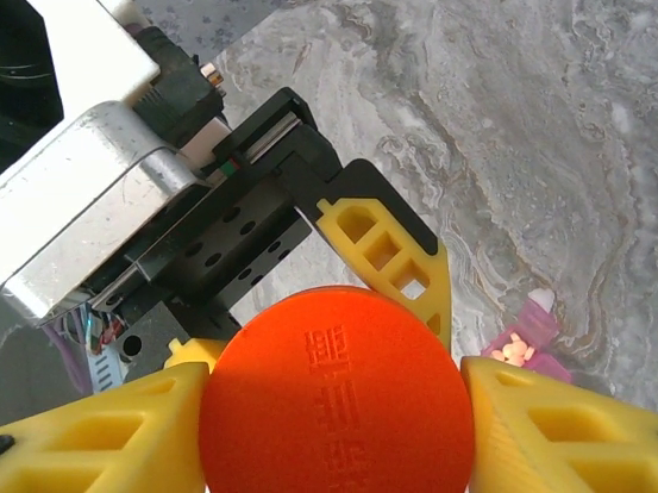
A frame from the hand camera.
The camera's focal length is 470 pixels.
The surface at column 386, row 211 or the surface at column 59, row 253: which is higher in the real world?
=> The surface at column 59, row 253.
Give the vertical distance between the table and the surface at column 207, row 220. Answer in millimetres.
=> About 296mm.
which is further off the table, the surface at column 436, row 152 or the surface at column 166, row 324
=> The surface at column 166, row 324.
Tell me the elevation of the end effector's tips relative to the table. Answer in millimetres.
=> About 313mm.
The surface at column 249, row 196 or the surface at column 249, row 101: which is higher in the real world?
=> The surface at column 249, row 196.
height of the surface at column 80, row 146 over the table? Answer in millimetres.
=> About 357mm.
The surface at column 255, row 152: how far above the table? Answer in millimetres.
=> About 294mm.
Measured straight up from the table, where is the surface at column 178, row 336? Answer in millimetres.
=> About 291mm.
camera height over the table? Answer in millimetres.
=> About 406mm.
